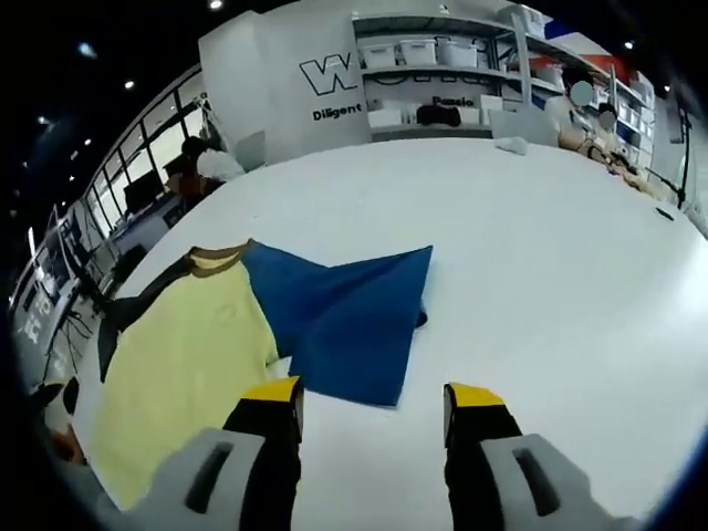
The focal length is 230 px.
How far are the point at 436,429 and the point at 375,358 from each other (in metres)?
0.069

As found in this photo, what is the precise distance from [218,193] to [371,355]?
3.207 ft

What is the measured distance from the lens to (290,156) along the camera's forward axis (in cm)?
229.9

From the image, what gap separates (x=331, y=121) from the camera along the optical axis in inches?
81.59

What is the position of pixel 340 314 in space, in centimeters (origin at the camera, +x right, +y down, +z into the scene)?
(-2.3, 3.1, 19.0)

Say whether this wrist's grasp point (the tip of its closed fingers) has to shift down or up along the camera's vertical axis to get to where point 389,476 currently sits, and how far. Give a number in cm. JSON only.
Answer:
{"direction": "down", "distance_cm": 6.6}

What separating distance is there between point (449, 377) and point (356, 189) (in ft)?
1.290

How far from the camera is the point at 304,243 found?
31.5 centimetres

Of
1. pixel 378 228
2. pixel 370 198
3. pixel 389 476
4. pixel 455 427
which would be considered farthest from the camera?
pixel 370 198

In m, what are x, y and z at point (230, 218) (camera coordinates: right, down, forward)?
(-0.328, -0.141, 0.476)

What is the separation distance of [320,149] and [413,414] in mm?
2680

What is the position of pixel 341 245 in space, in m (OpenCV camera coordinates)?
(-0.034, -0.042, 0.298)

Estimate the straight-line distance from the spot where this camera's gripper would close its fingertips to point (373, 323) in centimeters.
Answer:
5.6

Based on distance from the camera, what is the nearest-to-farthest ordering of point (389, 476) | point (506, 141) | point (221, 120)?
point (389, 476)
point (506, 141)
point (221, 120)

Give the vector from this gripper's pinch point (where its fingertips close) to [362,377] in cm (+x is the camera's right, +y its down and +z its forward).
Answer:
(-1.5, 1.7, 3.0)

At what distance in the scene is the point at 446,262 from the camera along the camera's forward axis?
0.241 metres

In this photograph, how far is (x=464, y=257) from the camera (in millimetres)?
242

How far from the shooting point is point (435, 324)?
7.32 inches

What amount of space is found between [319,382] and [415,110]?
2124mm

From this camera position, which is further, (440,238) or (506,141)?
(506,141)

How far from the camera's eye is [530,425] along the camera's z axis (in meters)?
0.105

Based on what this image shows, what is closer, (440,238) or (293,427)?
(293,427)

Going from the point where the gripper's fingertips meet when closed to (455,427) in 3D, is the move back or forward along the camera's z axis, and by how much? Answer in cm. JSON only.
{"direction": "back", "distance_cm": 6.1}

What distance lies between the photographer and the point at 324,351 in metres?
0.174

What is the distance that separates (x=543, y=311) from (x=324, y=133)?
8.644ft

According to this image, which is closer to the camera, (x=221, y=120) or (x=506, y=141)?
(x=506, y=141)

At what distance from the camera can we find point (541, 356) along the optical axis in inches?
5.48
